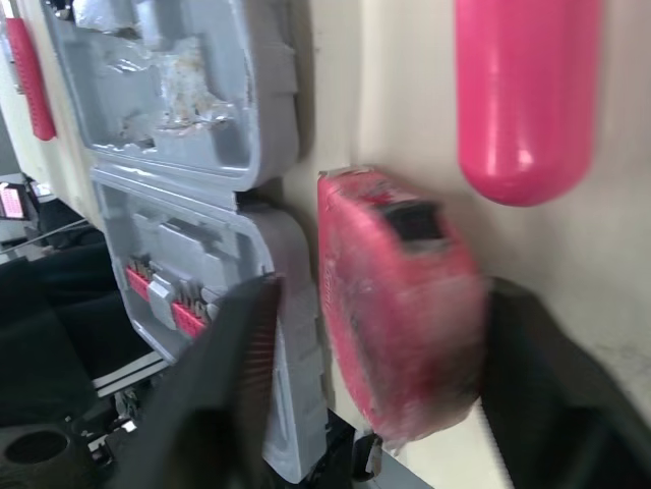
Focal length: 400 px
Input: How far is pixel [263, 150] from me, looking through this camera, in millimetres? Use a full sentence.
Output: Measured from the camera, pixel [263, 150] is 113 millimetres away.
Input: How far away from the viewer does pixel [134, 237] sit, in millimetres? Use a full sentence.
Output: The estimated depth of pixel [134, 237] from the camera is 272 millimetres.
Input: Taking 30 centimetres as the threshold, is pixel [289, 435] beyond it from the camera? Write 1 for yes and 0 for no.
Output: 0
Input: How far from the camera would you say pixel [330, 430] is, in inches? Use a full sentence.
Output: From the lens, pixel [330, 430] is about 6.5 inches away.
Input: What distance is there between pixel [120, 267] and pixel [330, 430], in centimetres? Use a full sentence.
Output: The direct distance between pixel [120, 267] and pixel [330, 430] works out to 19.2 centimetres.
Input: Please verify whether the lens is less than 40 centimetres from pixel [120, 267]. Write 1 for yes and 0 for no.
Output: 1
